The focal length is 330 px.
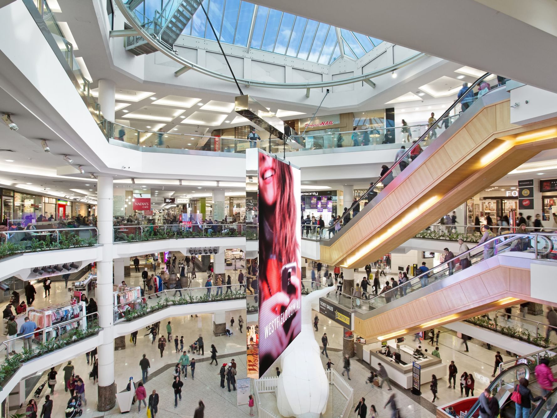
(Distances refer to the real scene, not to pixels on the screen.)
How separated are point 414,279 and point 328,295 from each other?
5.38 meters

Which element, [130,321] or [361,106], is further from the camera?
[361,106]

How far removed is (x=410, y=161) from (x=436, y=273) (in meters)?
3.47

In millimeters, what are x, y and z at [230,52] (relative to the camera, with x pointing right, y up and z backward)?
(-2443, 8020, -16688)

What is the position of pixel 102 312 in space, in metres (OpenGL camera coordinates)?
(-6.39, -3.77, -11.82)

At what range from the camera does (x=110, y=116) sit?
1218 centimetres

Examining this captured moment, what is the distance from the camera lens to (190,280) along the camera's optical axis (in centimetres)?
2186

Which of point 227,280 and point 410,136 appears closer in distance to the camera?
point 410,136

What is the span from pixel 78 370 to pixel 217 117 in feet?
51.3

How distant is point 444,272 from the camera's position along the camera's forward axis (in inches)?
377

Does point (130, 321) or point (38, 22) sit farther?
point (130, 321)

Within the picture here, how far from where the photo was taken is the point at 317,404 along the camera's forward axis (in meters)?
9.88

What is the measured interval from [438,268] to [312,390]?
5.29 metres

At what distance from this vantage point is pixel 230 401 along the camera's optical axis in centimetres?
1188

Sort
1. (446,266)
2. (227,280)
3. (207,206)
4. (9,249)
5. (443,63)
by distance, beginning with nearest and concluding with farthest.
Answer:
(9,249) < (446,266) < (443,63) < (227,280) < (207,206)

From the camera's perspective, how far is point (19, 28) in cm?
330

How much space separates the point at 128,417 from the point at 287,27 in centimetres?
1946

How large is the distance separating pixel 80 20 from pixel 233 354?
1417 centimetres

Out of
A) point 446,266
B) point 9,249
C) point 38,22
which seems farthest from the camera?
point 446,266

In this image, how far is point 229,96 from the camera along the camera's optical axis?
1552cm

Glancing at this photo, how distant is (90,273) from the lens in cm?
1942

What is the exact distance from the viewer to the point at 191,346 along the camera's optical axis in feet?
51.9

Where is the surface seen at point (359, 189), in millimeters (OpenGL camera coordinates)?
(6705, 1585, -26984)
